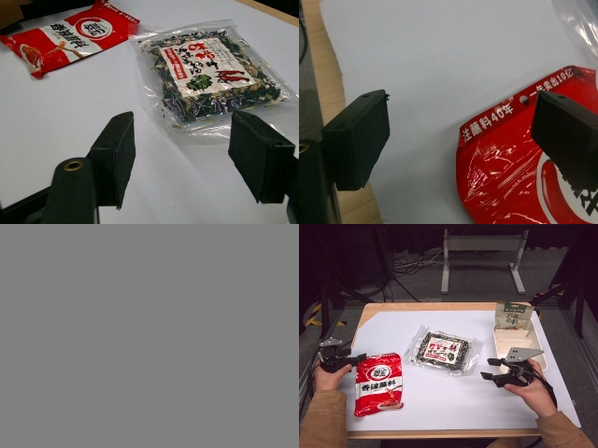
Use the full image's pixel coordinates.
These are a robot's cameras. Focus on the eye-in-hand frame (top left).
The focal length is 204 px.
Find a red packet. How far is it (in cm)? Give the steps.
Position in the image: (68, 35)
Opposite edges: (18, 57), (131, 16)
Size in the image = sqrt((131 - 18)^2 + (57 - 16)^2) = 120 px
True size: about 21.5 cm
Depth = focal length * true size / size in the image = 204 * 21.5 / 120 = 36.5 cm
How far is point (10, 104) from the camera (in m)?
0.276
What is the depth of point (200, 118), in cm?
22.6
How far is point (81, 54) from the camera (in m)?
0.332
